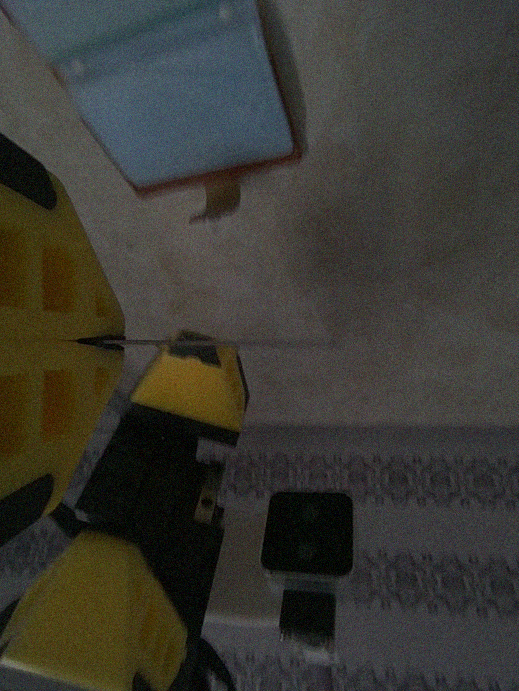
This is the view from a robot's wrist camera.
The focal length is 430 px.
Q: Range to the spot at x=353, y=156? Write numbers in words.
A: twenty-three centimetres
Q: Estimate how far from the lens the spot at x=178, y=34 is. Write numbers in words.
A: seventeen centimetres
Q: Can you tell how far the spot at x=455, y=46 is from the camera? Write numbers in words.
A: eighteen centimetres
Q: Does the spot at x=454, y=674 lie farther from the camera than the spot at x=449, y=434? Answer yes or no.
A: no
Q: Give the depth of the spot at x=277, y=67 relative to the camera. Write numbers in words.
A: nineteen centimetres
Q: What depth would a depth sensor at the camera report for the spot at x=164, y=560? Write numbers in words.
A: eighteen centimetres
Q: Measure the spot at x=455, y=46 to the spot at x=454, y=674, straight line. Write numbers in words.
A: sixty-five centimetres
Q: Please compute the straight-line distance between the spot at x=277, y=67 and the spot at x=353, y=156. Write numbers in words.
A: six centimetres
